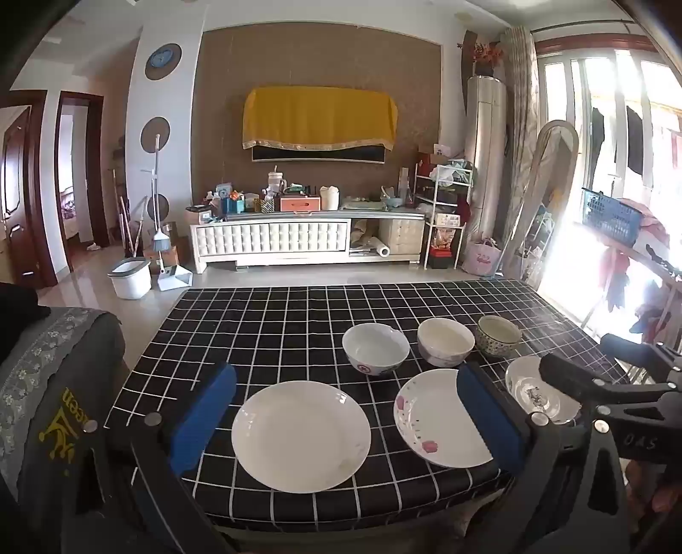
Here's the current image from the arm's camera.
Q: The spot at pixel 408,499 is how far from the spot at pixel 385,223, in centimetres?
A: Around 198.5 cm, point to point.
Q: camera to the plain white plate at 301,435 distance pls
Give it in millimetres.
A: Roughly 315 mm.
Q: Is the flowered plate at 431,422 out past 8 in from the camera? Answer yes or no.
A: Yes.
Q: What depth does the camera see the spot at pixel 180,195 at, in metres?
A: Somewhere near 1.777 m.
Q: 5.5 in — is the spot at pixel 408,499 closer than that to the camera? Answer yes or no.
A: No.
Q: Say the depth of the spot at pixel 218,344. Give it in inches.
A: Around 18.8 in.
